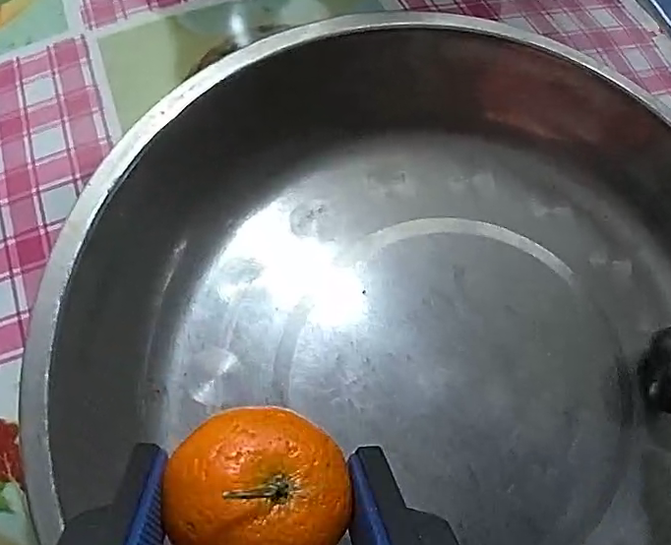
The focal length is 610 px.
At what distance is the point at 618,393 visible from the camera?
17.7 centimetres

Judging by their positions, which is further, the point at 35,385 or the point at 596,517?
the point at 596,517

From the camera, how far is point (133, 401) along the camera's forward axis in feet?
0.49

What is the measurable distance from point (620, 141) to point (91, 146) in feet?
0.59

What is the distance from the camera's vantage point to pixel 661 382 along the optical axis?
17.0cm

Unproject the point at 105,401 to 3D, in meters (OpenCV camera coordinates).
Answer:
(-0.057, 0.033, 0.142)

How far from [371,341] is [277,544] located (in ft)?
0.28

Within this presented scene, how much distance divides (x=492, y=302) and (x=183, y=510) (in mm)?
119

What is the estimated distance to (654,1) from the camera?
26.3 cm

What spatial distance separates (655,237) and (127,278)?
0.573 ft

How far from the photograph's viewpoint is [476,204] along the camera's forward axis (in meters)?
0.20

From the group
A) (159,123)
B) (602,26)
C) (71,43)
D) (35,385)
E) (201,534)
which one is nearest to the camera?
(201,534)

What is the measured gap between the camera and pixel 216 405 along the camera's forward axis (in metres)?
0.16

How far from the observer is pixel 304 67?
0.18 meters

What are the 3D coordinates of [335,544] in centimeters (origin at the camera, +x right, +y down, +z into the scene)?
(0.1, 5.1, 10.5)

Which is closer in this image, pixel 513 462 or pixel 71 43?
pixel 513 462

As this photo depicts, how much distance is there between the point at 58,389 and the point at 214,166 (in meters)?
0.08

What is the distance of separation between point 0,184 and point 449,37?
15.7 cm

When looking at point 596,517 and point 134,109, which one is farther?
point 134,109

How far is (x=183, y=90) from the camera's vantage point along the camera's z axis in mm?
163

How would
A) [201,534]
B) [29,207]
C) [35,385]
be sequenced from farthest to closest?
[29,207]
[35,385]
[201,534]

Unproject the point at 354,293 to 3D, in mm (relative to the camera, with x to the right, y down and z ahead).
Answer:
(6, 6, 180)

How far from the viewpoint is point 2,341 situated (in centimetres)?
16.0
